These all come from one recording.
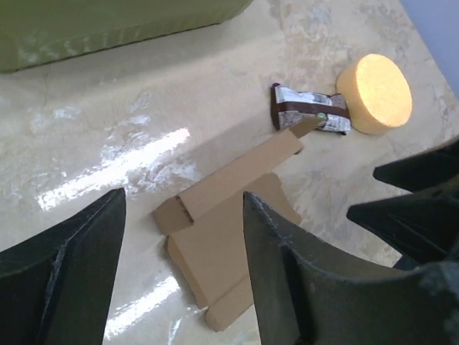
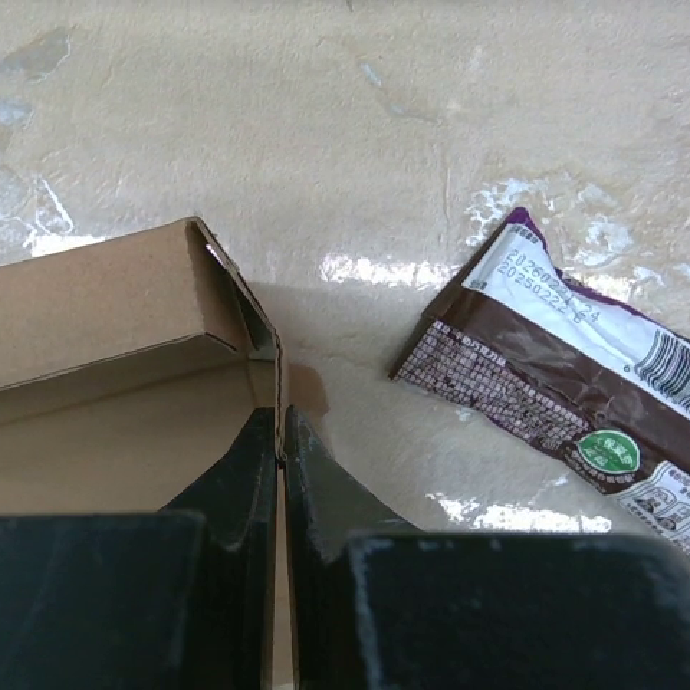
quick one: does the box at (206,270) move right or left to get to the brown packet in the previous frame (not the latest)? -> right
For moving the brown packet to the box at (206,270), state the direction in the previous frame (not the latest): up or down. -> down
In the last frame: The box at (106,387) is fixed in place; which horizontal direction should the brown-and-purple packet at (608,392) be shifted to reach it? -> left
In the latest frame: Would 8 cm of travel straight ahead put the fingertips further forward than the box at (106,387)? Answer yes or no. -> yes
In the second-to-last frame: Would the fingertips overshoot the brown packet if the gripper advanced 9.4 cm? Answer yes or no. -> no
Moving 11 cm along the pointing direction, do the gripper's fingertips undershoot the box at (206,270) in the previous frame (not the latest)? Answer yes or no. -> no
